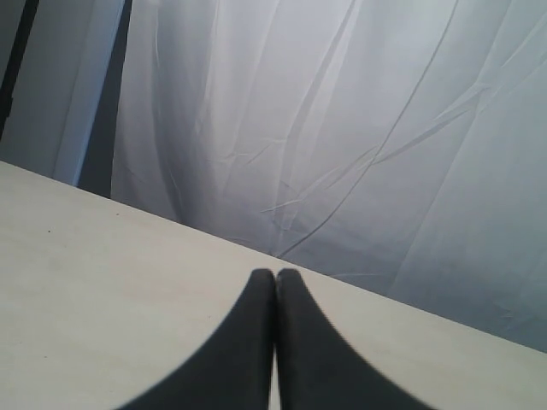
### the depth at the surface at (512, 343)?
743 mm or so.

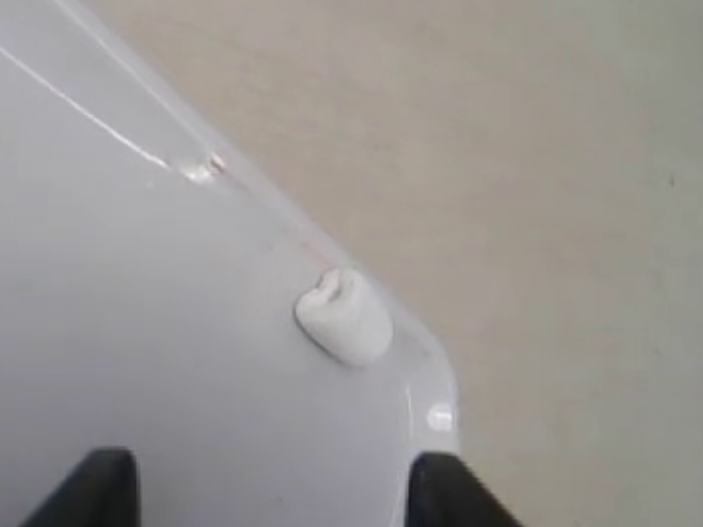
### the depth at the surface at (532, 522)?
381 mm or so.

